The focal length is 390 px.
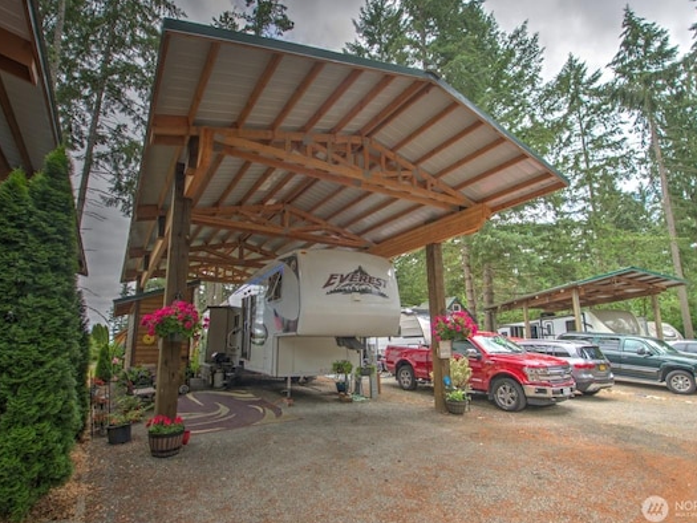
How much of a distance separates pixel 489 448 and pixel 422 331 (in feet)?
30.0

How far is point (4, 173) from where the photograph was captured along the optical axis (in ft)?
15.7

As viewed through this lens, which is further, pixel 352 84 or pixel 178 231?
pixel 178 231

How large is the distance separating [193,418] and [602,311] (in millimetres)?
18100

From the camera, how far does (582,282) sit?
1450 centimetres

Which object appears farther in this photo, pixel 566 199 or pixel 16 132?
pixel 566 199

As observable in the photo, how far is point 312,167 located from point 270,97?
151cm

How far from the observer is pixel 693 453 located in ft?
16.8

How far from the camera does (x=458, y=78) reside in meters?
14.7

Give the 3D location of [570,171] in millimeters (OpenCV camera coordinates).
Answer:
(12168, -4926, 21205)

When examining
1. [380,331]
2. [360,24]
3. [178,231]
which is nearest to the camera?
[178,231]

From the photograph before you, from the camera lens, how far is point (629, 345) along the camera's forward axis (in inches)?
457

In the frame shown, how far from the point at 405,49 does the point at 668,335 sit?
18.0 m

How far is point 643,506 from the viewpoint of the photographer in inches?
138

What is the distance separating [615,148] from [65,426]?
2583 centimetres

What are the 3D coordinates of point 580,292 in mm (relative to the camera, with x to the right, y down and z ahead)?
(9357, 1251, 15596)

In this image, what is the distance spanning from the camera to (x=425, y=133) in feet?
20.2

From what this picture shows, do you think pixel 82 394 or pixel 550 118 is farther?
pixel 550 118

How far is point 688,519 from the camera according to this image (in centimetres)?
328

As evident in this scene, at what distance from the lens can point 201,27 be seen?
12.0 ft

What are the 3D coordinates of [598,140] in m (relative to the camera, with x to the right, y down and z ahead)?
(13.86, -6.75, 21.44)

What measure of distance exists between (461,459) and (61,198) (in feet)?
16.6

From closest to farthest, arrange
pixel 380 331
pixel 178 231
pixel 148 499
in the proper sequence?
pixel 148 499 < pixel 178 231 < pixel 380 331
